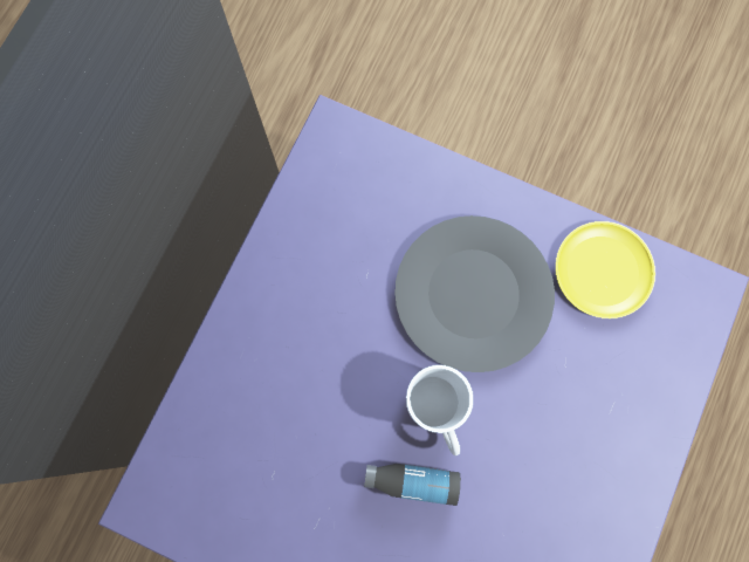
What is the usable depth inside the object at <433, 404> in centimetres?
Roughly 9.1 cm
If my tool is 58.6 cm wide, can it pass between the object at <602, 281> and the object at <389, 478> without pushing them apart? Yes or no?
No
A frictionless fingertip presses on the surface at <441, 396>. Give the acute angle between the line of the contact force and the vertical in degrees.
Roughly 0 degrees
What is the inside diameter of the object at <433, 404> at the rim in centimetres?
Roughly 7.7 cm
